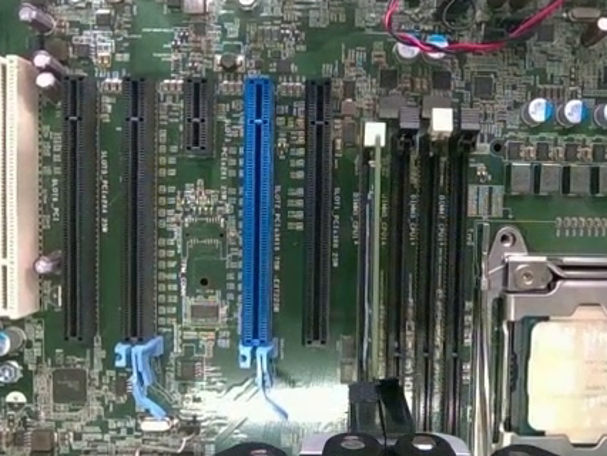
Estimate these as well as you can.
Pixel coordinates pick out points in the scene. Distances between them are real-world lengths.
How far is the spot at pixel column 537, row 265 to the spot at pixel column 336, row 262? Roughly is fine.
0.07 m

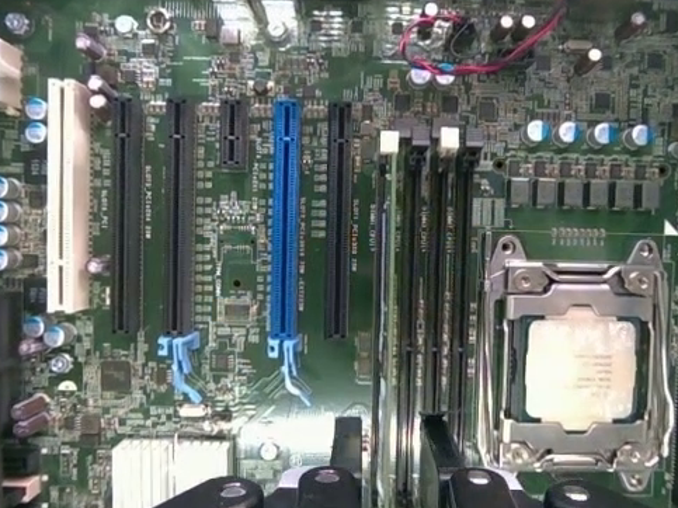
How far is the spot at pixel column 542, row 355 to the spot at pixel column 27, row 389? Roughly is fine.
0.20 m

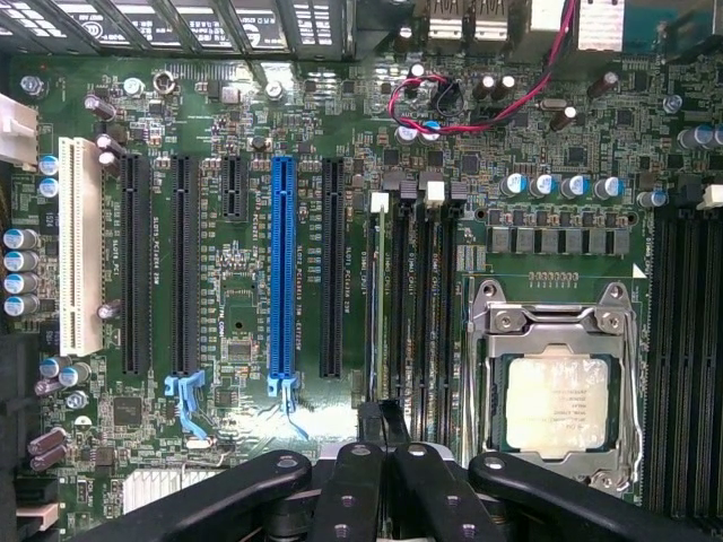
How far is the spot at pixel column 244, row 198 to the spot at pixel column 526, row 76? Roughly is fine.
0.13 m

